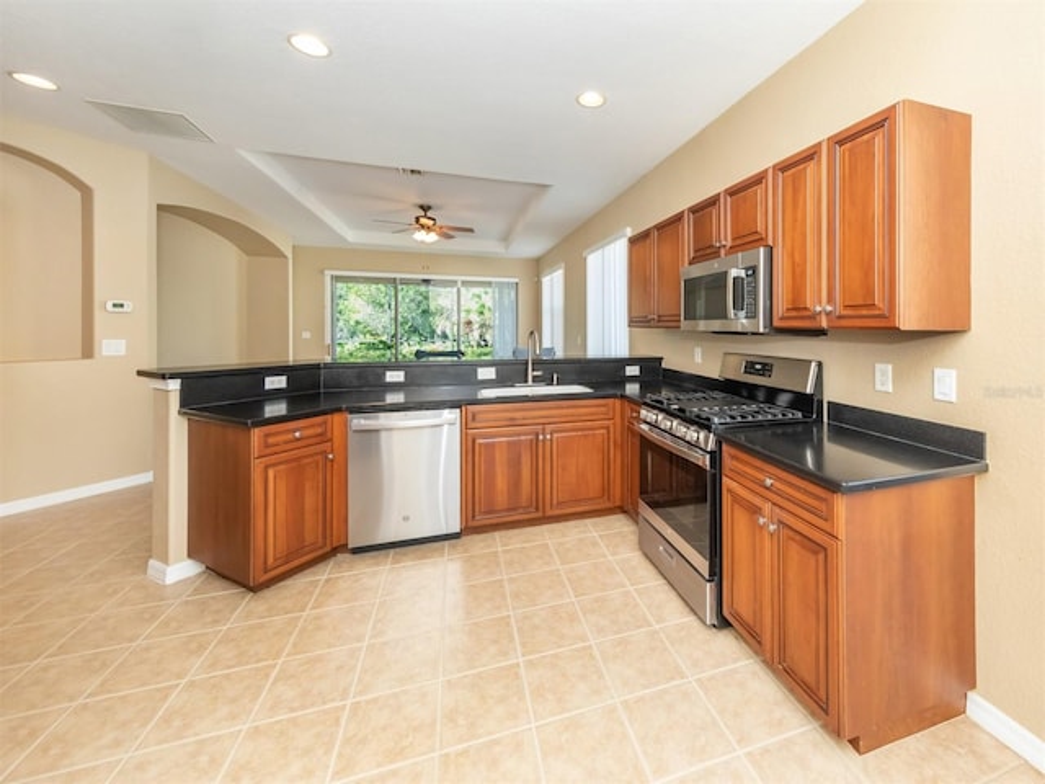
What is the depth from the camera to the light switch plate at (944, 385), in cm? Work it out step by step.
Edges: (945, 368), (945, 402)
Actual size across the line of sight ≈ 12.0 cm
Size in the image = 402 - 368 = 34 px
Focal length ≈ 450 px
Depth = focal length · actual size / size in the image = 450 · 12.0 / 34 = 158.8 cm
